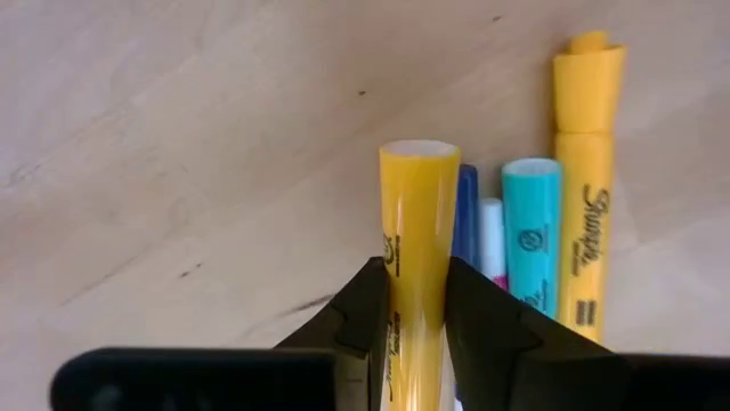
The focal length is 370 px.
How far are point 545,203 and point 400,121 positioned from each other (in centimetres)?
5.5

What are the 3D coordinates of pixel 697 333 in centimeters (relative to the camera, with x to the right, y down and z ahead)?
(14.9, 5.6, 16.6)

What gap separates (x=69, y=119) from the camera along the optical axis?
118mm

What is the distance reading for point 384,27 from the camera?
0.369 feet

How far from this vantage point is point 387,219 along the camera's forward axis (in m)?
0.089

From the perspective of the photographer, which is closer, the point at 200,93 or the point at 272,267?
the point at 200,93

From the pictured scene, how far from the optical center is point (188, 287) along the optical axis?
14.3 centimetres

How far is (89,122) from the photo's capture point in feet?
0.388

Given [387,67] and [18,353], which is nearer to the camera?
[387,67]

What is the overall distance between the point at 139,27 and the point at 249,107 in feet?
0.125

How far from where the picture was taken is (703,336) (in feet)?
0.547

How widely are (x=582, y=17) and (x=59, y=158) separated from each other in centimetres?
17.5

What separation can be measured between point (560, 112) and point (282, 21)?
0.091 m

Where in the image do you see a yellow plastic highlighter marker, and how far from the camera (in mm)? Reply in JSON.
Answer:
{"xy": [416, 239], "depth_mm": 87}

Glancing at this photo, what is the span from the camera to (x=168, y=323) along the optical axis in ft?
0.489

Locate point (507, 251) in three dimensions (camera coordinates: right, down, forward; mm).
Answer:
(50, 15, 133)

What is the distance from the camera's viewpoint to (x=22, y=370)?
0.506 feet
